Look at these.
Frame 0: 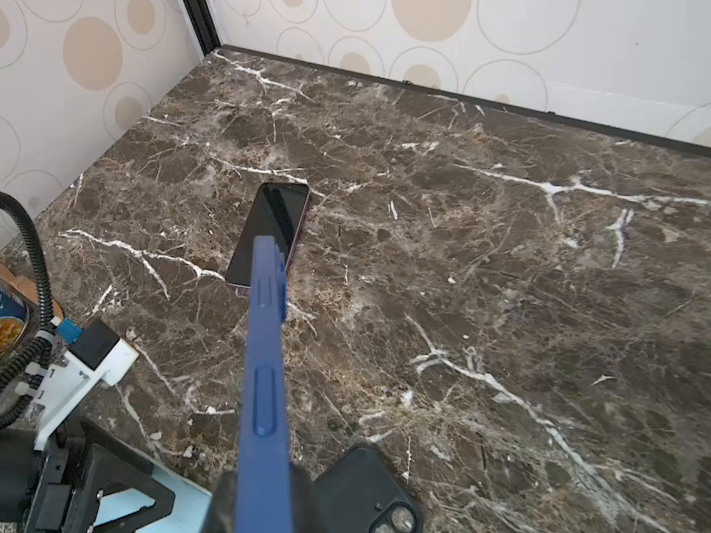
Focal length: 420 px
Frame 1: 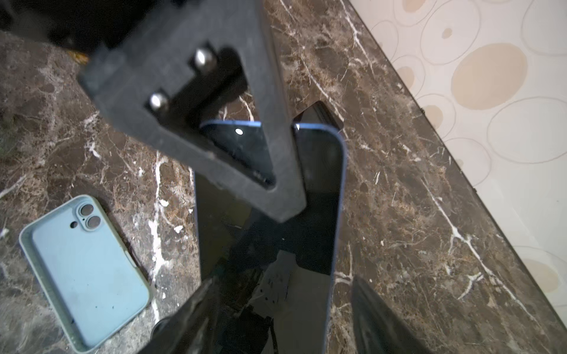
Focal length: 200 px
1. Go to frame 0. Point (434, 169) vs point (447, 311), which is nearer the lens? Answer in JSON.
{"value": "point (447, 311)"}
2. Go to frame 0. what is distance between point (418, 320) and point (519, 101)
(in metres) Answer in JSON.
{"value_m": 0.338}
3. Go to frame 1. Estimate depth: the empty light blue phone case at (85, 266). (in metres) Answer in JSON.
{"value_m": 0.225}
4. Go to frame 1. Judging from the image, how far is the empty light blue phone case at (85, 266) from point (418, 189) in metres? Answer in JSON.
{"value_m": 0.495}
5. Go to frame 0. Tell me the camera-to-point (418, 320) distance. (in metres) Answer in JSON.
{"value_m": 0.426}
